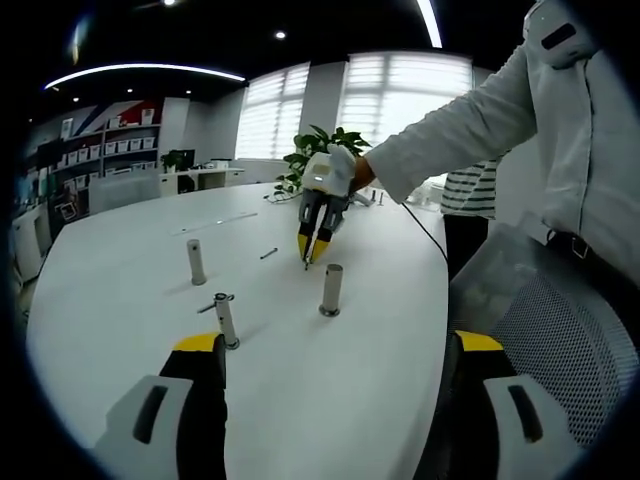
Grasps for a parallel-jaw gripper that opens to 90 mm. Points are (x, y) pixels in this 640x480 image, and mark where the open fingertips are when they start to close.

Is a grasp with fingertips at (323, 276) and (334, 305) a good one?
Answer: Yes

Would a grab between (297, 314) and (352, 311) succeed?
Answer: No

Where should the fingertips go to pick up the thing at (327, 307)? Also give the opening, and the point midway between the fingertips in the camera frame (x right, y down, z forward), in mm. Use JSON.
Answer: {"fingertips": [[323, 279], [340, 301]], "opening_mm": 50, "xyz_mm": [-4, 55, 252]}

